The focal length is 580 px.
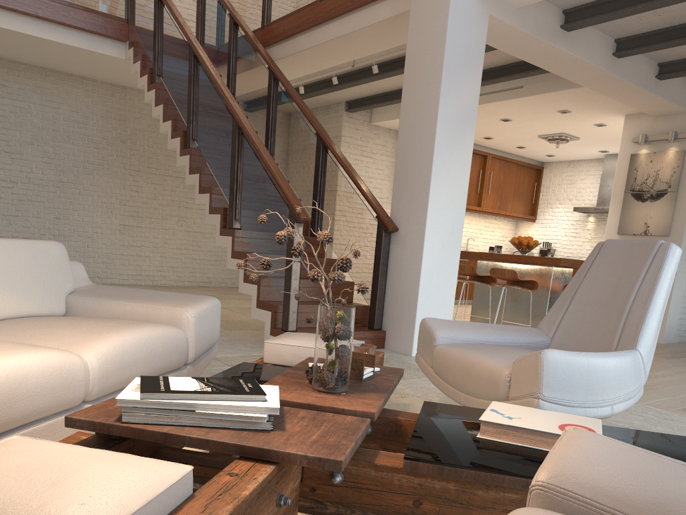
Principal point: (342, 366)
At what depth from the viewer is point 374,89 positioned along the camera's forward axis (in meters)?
8.19

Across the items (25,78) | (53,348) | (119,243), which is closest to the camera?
(53,348)

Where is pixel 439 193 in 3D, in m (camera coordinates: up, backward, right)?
(1.39, -4.70, 0.77)

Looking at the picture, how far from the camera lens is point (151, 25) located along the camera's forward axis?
655cm

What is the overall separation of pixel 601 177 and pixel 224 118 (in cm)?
761

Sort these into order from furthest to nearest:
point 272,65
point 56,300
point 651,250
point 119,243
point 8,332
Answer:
1. point 119,243
2. point 272,65
3. point 56,300
4. point 651,250
5. point 8,332

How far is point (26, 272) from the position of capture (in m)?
2.75

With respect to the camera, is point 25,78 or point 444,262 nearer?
point 444,262

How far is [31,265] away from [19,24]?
5317 mm

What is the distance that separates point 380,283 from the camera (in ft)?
16.6

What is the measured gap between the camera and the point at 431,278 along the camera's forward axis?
191 inches

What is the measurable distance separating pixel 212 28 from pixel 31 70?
255cm

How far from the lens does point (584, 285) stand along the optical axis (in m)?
2.95

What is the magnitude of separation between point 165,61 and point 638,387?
5982mm

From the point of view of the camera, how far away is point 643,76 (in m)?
6.12

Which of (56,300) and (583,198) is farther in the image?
(583,198)

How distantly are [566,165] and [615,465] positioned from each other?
11.5 metres

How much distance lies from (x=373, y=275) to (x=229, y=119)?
1.91 metres

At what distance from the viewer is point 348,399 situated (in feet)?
5.90

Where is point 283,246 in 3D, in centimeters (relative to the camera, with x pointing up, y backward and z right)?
(95, -463, -47)

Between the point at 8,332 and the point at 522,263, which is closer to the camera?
the point at 8,332

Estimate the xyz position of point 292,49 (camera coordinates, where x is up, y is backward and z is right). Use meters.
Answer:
(3.47, -6.40, -0.55)

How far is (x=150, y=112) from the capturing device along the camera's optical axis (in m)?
8.77
